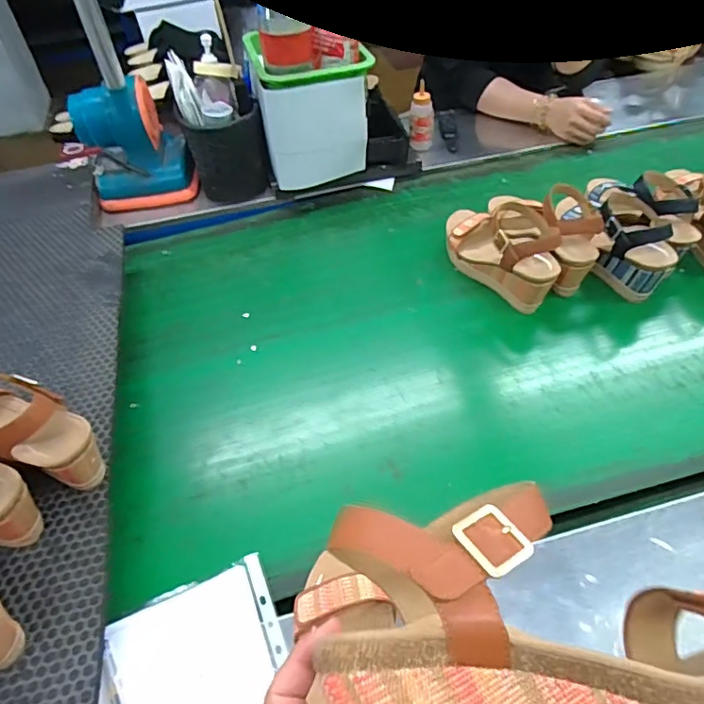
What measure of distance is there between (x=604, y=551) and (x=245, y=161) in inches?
35.36

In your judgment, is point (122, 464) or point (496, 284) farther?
point (496, 284)

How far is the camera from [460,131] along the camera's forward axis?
47.45 inches

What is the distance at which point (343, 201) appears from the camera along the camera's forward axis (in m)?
1.073

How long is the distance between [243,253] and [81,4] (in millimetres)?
457

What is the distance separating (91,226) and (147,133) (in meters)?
0.206

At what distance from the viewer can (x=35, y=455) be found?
0.529 metres

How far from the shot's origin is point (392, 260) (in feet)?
3.090

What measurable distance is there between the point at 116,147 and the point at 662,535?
111.7 centimetres

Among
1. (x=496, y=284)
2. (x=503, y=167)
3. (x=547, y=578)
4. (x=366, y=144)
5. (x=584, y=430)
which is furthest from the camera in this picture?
(x=503, y=167)

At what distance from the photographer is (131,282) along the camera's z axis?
3.155ft

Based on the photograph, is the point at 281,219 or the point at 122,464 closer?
the point at 122,464

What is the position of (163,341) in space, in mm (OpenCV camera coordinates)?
(-299, -17, 855)

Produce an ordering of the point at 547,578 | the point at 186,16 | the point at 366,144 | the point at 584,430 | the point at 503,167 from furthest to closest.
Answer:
1. the point at 186,16
2. the point at 503,167
3. the point at 366,144
4. the point at 584,430
5. the point at 547,578

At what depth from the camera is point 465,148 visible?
3.884ft

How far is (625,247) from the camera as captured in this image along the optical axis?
30.77 inches

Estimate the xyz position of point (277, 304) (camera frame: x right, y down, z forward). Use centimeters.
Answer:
(-12.4, -8.0, 89.9)

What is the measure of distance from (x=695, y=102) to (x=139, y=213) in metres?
1.539

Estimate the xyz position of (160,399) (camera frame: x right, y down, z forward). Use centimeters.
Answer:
(-27.9, 6.9, 78.4)

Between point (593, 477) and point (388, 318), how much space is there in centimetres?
37.0

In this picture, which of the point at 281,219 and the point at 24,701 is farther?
the point at 281,219

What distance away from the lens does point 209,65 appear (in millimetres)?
1080

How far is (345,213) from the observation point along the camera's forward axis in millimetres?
1046
